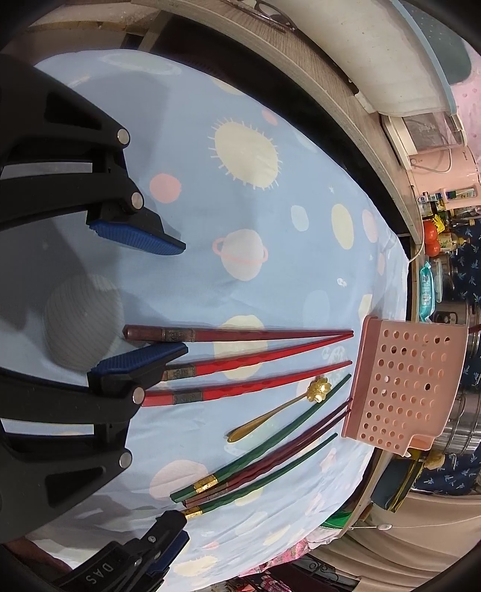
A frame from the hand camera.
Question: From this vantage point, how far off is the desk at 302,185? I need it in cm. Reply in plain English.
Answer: 19.1 centimetres or so.

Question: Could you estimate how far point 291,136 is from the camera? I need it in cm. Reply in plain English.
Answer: About 18.6 centimetres from the camera.

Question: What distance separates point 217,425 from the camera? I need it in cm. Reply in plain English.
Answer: I'd estimate 14.2 centimetres.

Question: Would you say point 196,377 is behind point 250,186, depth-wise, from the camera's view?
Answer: no

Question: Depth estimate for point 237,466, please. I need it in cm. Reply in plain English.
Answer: It's about 15.0 centimetres away.

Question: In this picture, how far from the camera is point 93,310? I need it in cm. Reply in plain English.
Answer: Maybe 9.8 centimetres.

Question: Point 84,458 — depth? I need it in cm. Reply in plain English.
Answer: Point 84,458 sits about 4.3 centimetres away.

